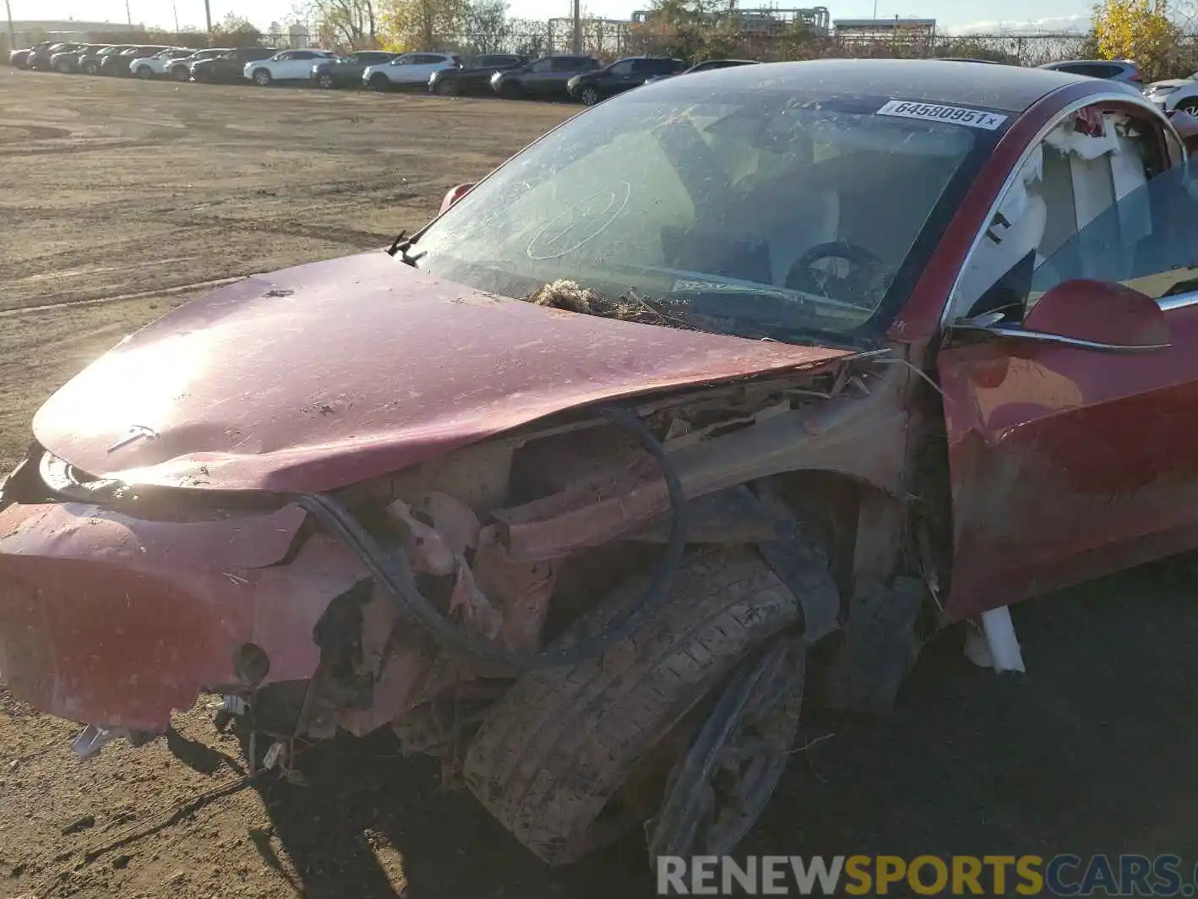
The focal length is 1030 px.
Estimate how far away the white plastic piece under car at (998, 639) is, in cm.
303.1
